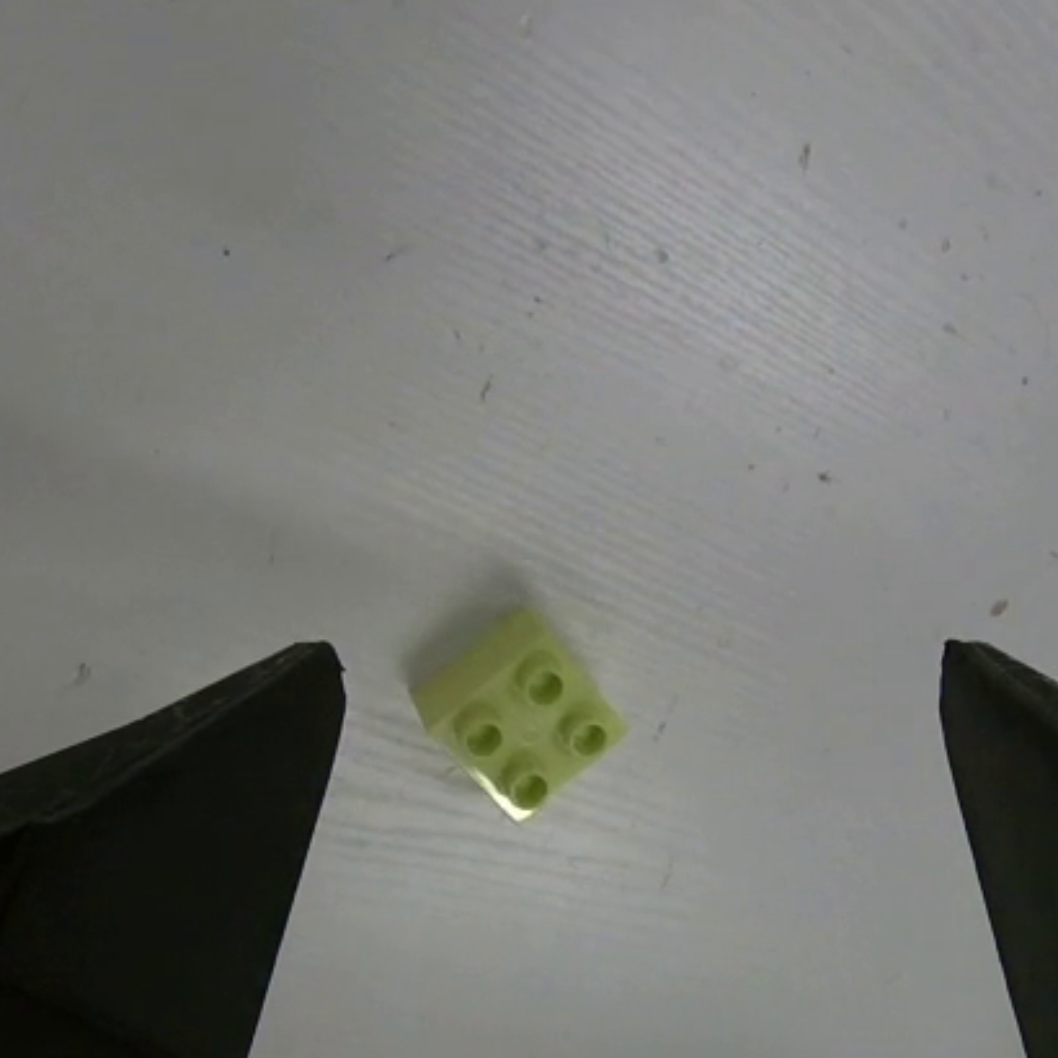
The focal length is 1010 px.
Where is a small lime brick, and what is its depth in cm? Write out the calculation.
Pixel: (517, 713)
Edge pixels: (469, 654), (571, 777)
Size in pixels = √((571 − 469)² + (777 − 654)²) = 160 px
Physical size ≈ 3.4 cm
Depth = focal length × physical size / size in pixels = 1010 × 3.4 / 160 = 21.5 cm
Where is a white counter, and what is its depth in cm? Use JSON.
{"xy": [925, 230], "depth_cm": 23.9}
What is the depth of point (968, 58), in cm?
23.2
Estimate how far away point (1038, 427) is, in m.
0.266
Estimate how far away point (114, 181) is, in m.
0.173
